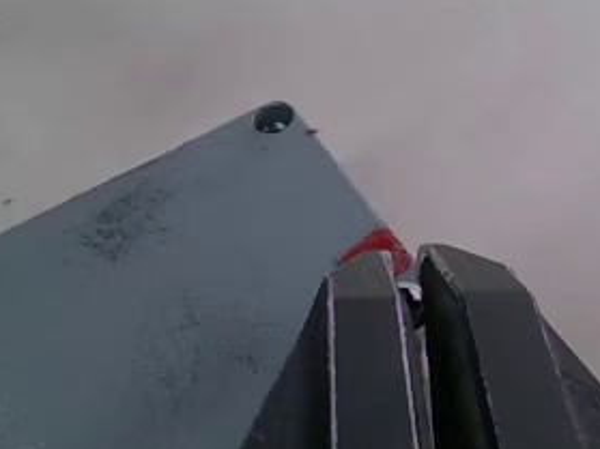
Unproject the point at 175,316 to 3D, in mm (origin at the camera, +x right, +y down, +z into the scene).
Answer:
(-19, 14, 132)

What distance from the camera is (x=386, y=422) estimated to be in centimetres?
6.4

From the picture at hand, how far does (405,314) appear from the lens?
77 mm

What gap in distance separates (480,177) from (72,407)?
0.119m

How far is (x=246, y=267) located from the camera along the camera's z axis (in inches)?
5.29

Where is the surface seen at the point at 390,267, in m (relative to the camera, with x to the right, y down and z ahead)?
(0.009, 0.004, 0.085)

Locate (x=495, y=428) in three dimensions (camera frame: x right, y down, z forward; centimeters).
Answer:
(1.5, 1.6, 6.3)

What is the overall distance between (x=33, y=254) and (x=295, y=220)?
0.045 metres

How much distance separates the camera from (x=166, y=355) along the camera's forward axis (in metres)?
0.128

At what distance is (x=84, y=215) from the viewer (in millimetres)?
147

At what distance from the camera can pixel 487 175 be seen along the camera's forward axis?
0.205 metres

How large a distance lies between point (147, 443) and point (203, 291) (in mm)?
25

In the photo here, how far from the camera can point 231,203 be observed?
0.143 metres

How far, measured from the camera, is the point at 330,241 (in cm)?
13.4

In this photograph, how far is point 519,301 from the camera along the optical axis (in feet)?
0.252

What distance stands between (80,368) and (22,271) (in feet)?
0.078

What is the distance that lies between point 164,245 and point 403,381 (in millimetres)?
76
